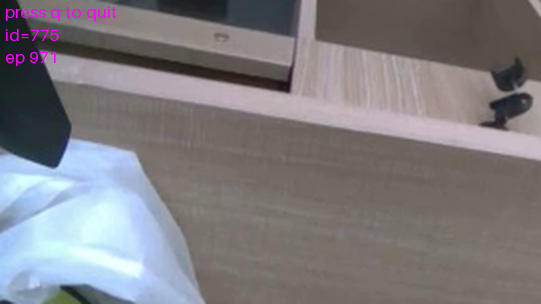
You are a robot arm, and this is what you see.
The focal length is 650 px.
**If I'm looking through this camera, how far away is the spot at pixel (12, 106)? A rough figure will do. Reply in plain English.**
It's 119 millimetres away.

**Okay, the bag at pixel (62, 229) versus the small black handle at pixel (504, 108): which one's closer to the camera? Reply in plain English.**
The bag is closer.

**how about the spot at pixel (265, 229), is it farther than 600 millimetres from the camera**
No

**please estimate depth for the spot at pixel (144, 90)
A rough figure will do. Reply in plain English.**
375 millimetres, roughly.

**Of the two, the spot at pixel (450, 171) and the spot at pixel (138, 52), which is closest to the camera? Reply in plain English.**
Looks like the spot at pixel (450, 171).

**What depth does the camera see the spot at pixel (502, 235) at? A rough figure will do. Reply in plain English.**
407 millimetres, roughly.

